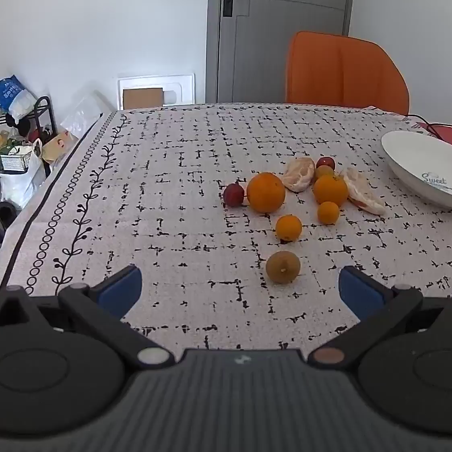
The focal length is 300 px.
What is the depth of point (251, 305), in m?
0.219
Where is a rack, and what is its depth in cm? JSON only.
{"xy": [43, 104], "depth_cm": 149.9}
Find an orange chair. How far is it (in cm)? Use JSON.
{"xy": [345, 71], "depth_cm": 87.5}
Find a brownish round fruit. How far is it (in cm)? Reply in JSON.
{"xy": [283, 266], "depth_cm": 22.8}
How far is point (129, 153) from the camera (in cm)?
40.6
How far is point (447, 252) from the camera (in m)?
0.270
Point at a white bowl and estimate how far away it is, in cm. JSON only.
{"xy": [439, 169], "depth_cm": 41.5}
